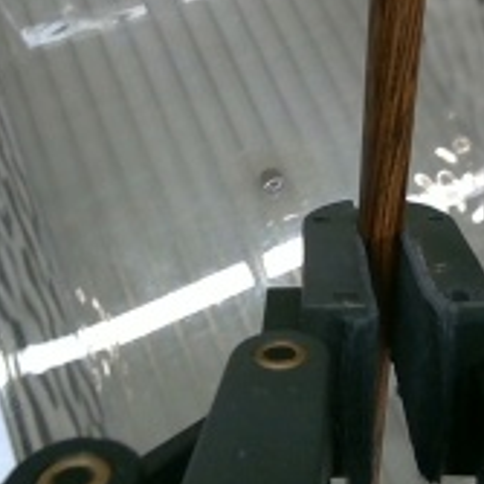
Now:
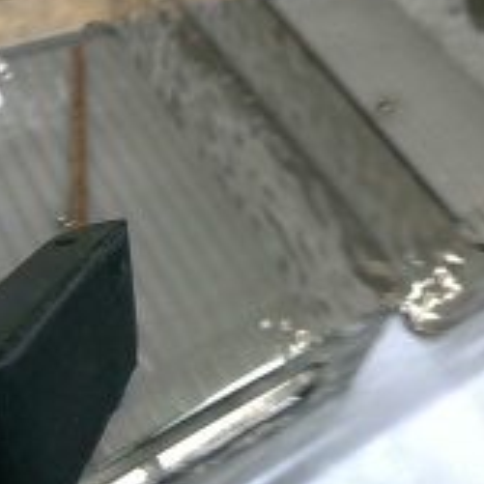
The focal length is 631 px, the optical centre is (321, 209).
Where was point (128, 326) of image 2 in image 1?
on the gripper
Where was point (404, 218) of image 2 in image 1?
out of view
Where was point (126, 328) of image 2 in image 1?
on the gripper
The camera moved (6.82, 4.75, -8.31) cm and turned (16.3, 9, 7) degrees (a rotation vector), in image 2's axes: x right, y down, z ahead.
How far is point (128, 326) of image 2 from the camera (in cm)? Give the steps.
Same point in image 1: it moves with the camera, so can't triangulate
Depth ≈ 9.7 cm
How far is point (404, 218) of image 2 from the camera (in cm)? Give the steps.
Same point in image 1: out of view, so can't triangulate
Depth ≈ 25.6 cm
